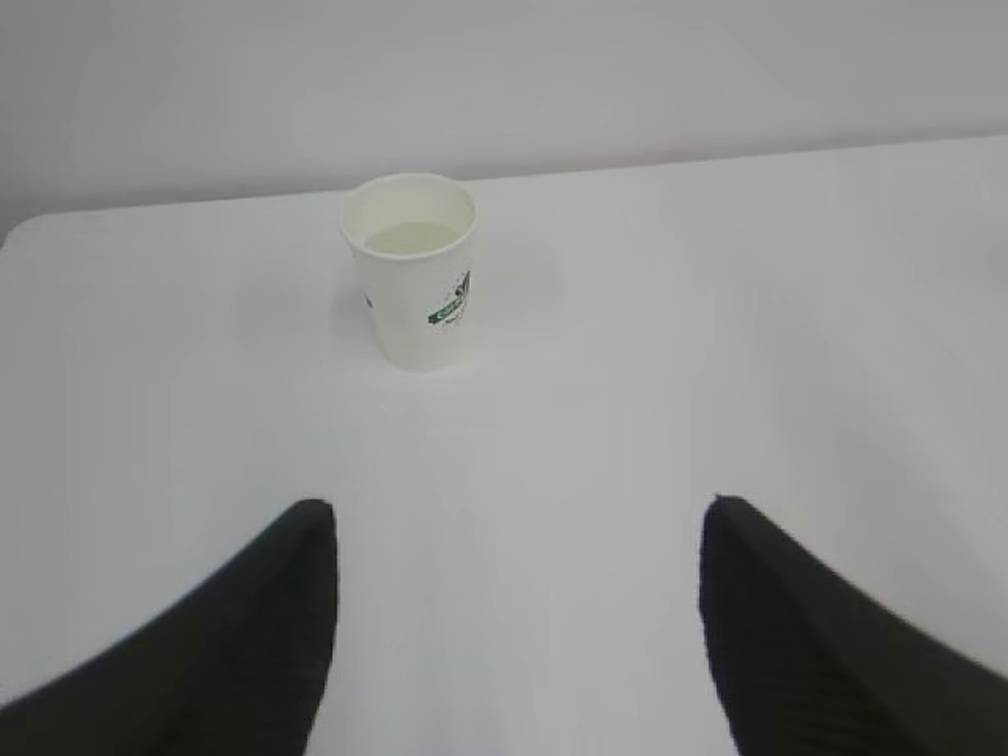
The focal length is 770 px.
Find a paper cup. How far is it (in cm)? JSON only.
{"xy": [407, 224], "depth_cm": 51.1}
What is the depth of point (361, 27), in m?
0.601
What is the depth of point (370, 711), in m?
0.371
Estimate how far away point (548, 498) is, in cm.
45.4
